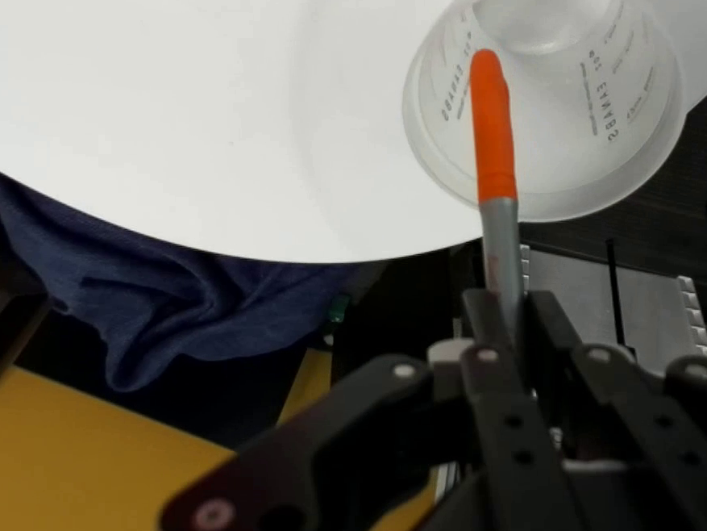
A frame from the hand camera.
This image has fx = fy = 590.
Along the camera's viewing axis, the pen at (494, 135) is 170 mm out.
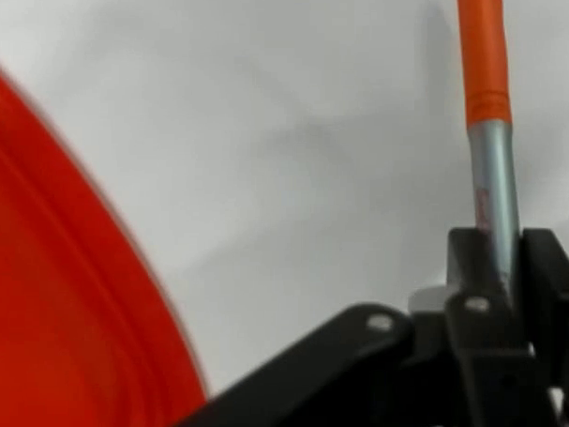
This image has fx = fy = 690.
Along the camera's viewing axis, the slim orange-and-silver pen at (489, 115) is 161 mm out.
